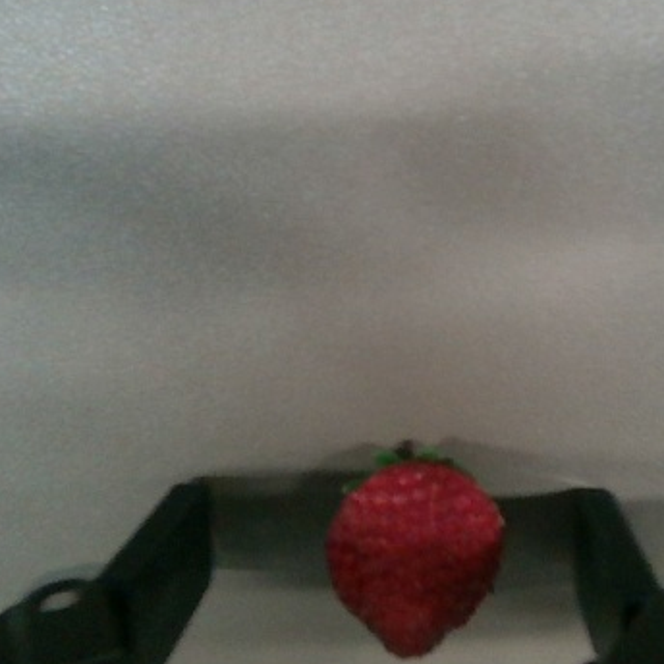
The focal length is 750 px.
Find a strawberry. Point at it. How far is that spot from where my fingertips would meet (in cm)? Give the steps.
Where the fingertips would meet: pixel (391, 544), depth ≈ 16.4 cm
Strawberry: pixel (414, 547), depth ≈ 12.6 cm
Forward = object depth − fingertip depth = 12.6 − 16.4 = -3.8 cm
Right of the fingertips ≈ 0.6 cm
Down from the fingertips ≈ -1.4 cm
Total distance = √(forward² + right² + down²) = √((-3.8)² + 0.6² + (-1.4)²) = 4.1 cm
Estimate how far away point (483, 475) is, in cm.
14.3
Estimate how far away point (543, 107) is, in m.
0.12
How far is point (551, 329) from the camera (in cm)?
13.5
